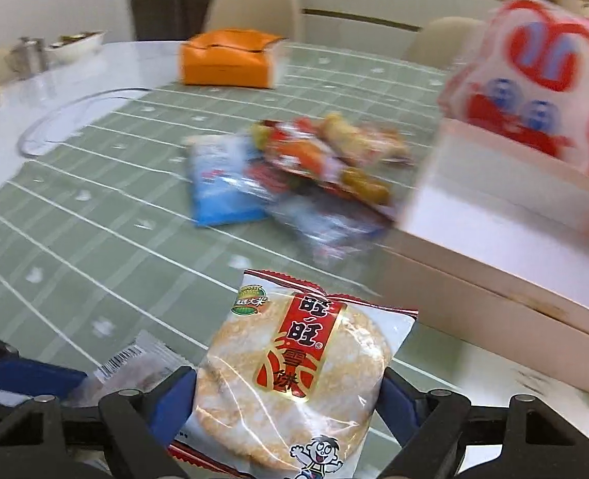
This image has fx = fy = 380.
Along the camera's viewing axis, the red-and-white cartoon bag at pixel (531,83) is 32 cm out.
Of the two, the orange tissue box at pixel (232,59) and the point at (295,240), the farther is the orange tissue box at pixel (232,59).
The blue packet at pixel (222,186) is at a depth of 34 cm.
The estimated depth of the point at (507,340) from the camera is 22 cm.
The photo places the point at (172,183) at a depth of 37 cm.
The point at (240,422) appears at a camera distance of 11 cm.
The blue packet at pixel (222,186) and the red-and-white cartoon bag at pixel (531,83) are 33 cm apart.
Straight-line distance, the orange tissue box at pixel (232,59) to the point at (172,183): 28 cm.
